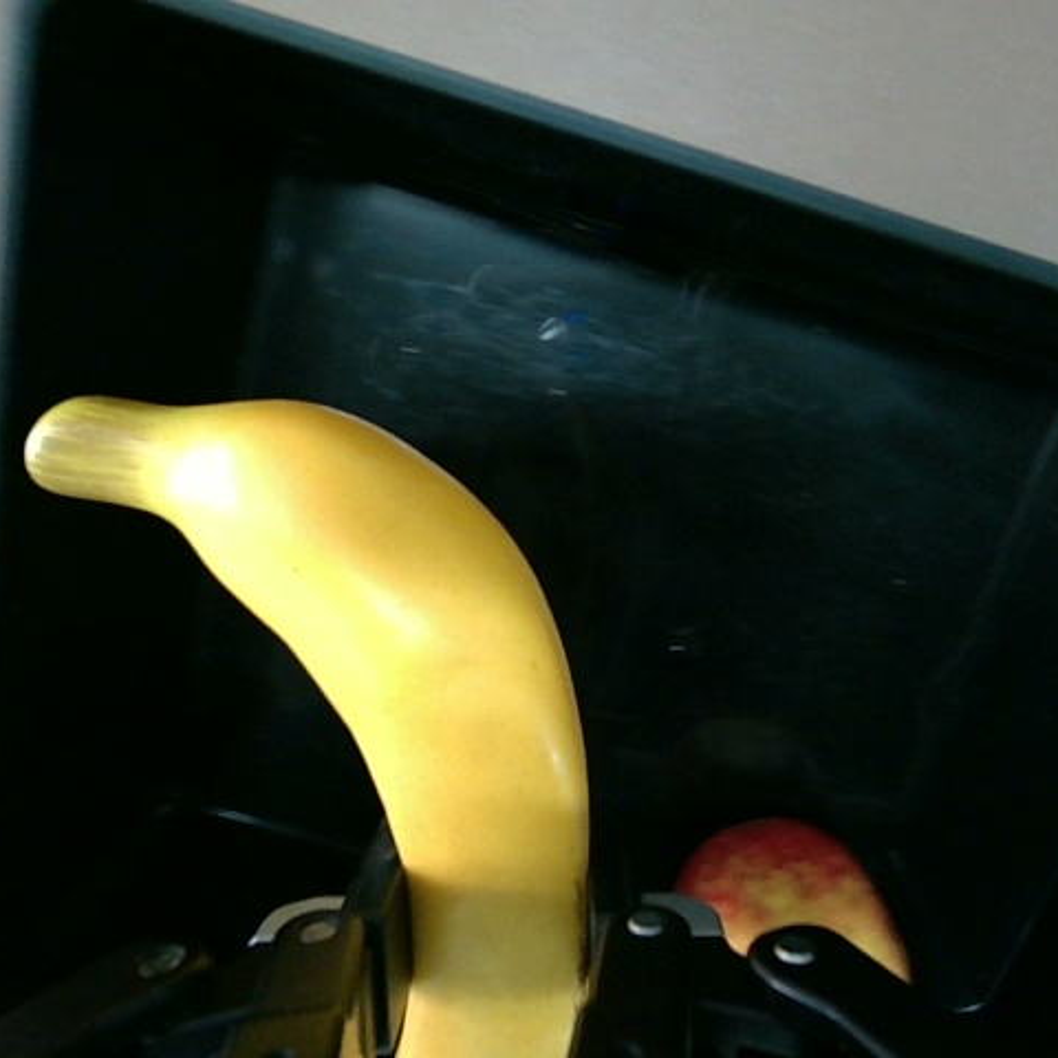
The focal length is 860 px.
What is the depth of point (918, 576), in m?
0.263
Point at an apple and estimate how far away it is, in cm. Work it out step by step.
Position in the image: (765, 871)
Edge pixels: (681, 872), (884, 905)
Size in the image = √((884 - 681)² + (905 - 872)²) = 206 px
True size ≈ 6.4 cm
Distance from the camera = focal length × true size / size in the image = 860 × 6.4 / 206 = 26.7 cm
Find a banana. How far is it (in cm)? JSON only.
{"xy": [393, 585], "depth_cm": 13.2}
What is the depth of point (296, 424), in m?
0.139
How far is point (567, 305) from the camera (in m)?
0.242
